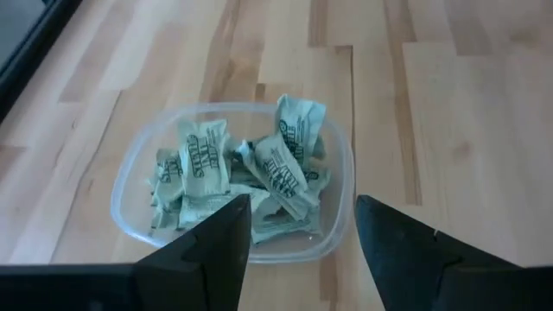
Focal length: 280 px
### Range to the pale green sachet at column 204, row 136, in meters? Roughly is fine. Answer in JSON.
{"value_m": 0.18}

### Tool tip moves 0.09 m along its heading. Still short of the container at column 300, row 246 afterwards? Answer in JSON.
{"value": false}

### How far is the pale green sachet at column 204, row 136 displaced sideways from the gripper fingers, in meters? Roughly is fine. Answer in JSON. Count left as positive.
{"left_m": 0.06}

